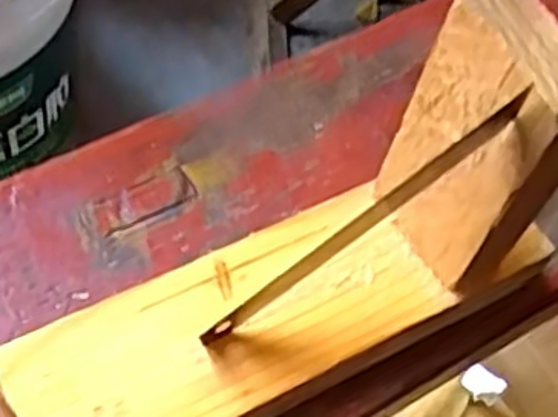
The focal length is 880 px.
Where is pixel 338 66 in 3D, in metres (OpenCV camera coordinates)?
(0.020, -0.050, 0.316)

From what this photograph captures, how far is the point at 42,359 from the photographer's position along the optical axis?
22.2 centimetres

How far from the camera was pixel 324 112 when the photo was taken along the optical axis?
305 mm

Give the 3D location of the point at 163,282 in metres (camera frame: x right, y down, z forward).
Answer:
(-0.032, 0.020, 0.239)

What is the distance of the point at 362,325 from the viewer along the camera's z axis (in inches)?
9.45

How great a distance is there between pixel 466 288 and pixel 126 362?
9.6cm

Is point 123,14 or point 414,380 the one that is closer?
point 414,380

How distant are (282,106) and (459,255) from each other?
0.091 meters

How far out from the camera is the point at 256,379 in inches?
8.95

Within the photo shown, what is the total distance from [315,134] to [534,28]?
11.0 centimetres

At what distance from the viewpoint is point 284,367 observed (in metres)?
0.230

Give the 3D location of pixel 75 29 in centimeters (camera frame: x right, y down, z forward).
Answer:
(-20.9, -18.4, 90.4)

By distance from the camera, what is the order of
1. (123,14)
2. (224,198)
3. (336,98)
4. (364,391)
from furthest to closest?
1. (123,14)
2. (336,98)
3. (224,198)
4. (364,391)

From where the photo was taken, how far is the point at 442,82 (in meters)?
0.216

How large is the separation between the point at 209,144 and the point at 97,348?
8.8 cm

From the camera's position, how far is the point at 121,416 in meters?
0.216

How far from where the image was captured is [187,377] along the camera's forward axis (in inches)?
8.84

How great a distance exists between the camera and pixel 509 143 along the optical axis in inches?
8.06

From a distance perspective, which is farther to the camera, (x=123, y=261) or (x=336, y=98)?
(x=336, y=98)

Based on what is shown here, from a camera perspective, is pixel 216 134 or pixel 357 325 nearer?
pixel 357 325

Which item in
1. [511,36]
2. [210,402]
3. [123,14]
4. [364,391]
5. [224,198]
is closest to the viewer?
[511,36]

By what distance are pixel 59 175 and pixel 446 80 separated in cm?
12.6
